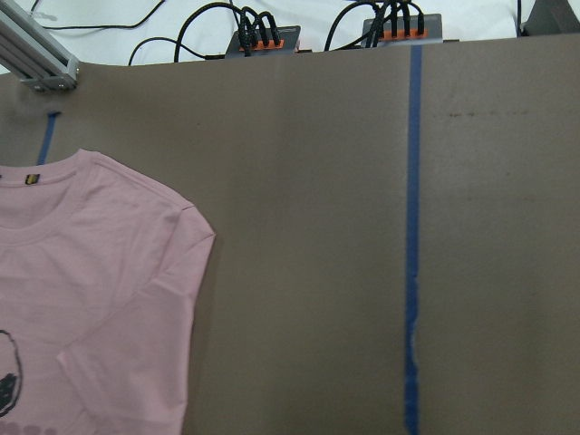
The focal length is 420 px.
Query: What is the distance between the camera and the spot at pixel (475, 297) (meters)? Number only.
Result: 0.328
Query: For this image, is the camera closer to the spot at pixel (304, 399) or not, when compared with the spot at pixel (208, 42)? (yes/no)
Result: Yes.
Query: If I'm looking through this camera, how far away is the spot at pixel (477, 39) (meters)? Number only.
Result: 0.502
